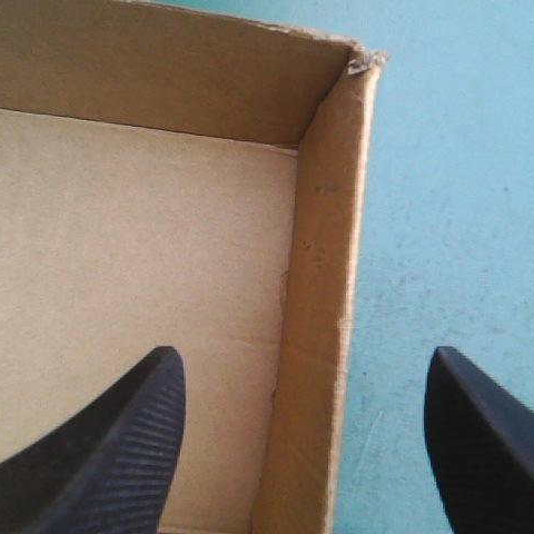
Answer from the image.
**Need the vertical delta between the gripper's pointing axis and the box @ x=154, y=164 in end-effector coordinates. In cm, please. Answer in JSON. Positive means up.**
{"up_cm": 1.6}

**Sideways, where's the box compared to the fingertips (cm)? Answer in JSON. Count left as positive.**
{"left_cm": 6.9}

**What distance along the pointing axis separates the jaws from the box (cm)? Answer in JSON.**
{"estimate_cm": 15.1}

